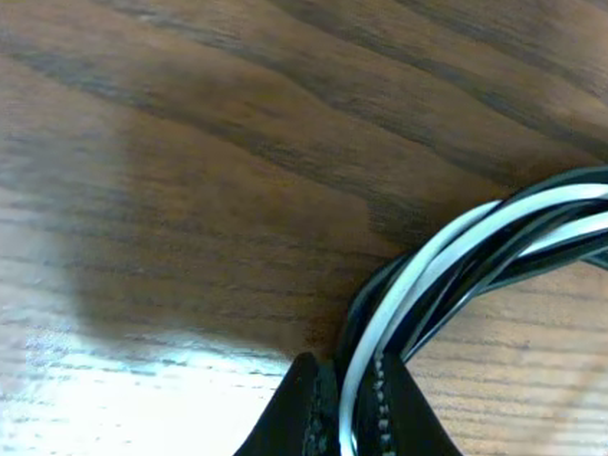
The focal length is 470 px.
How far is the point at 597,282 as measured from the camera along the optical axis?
0.363 ft

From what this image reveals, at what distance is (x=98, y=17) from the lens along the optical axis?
8.2 centimetres

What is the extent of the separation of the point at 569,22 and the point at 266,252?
80 millimetres

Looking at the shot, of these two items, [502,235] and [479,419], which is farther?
[479,419]

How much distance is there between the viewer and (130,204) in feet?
0.302

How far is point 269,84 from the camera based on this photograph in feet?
0.290

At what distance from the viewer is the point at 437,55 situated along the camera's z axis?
0.090 m

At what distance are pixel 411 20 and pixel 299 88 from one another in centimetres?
2.5

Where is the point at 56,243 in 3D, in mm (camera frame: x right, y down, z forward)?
(-46, 3, 92)

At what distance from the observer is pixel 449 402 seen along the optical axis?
0.377 ft

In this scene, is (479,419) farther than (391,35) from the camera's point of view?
Yes

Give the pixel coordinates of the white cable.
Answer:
(564, 192)

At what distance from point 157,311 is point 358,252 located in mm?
43

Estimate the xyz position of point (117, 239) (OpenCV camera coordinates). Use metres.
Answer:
(-0.035, 0.002, 0.094)

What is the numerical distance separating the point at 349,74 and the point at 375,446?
71 mm

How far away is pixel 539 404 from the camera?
11.9 cm

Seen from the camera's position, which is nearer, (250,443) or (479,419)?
(250,443)

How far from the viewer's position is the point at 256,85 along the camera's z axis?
8.8 cm
